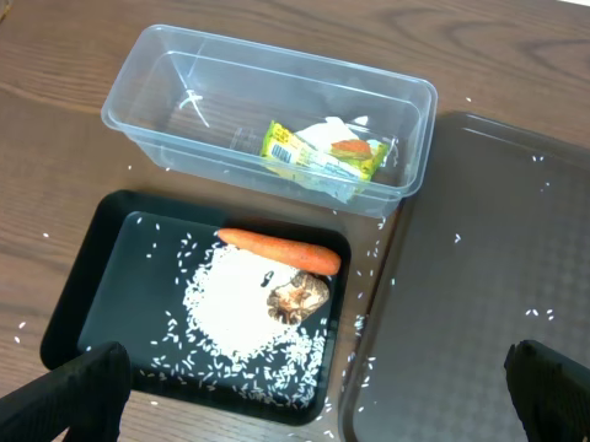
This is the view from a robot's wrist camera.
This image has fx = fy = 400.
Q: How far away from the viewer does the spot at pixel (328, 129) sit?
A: 18 inches.
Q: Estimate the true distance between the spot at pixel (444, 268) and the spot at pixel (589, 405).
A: 15 inches.
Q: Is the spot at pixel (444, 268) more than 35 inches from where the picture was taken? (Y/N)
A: N.
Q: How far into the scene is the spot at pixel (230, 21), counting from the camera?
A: 22 inches.
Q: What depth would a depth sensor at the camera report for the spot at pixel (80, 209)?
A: 19 inches.
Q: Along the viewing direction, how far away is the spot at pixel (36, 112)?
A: 21 inches.
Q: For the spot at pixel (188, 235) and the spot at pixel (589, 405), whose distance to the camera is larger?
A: The spot at pixel (188, 235).
